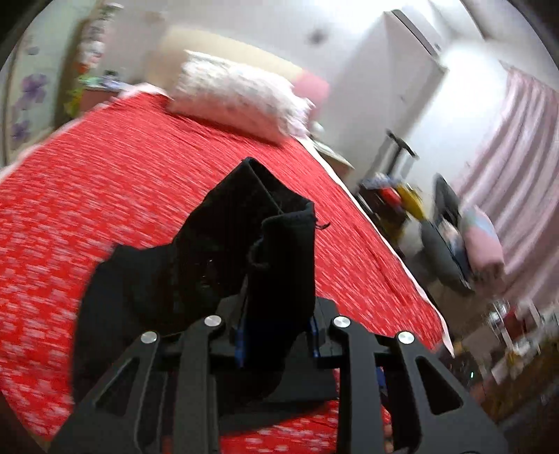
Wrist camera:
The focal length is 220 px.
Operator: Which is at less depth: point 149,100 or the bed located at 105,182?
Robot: the bed located at 105,182
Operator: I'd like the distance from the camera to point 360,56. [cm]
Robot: 147.5 cm
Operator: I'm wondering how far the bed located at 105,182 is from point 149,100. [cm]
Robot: 90.1 cm
